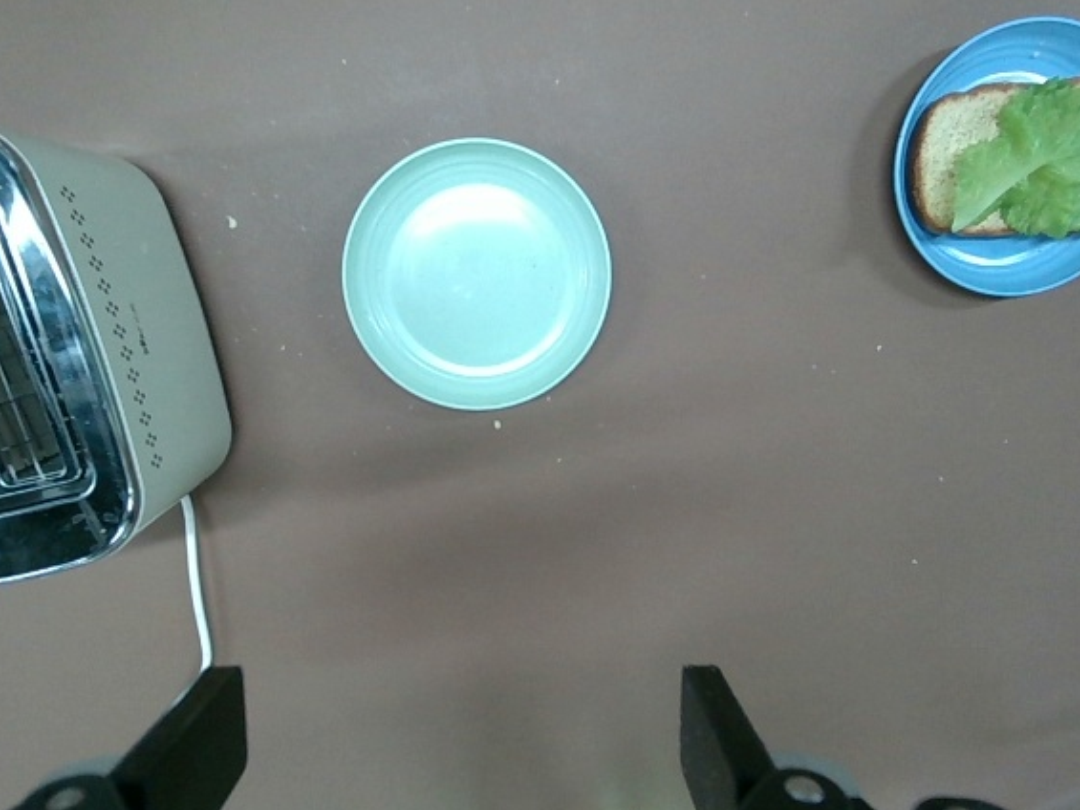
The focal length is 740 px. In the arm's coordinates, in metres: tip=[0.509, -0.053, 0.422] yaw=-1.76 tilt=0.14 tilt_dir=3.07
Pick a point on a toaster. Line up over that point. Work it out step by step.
Toaster: at (41, 268)
Where the gripper would land: (489, 358)
Offset right in the picture ≈ -0.230 m
Offset up in the picture ≈ 0.084 m
Picture right, in the arm's axes = (cos(yaw), sin(yaw)) = (cos(-1.76), sin(-1.76)) = (-0.188, -0.982)
Picture up, in the arm's axes = (-sin(yaw), cos(yaw)) = (0.982, -0.188)
Move = offset right * picture right + offset up * picture up = -0.230 * (-0.188, -0.982) + 0.084 * (0.982, -0.188) = (0.126, 0.210) m
New position = tip + move = (0.509, -0.053) + (0.126, 0.210) = (0.635, 0.157) m
Length of the move = sqrt(0.126^2 + 0.210^2) = 0.245 m
Already lined up (within 0.02 m)? 0.245 >= 0.02, so no
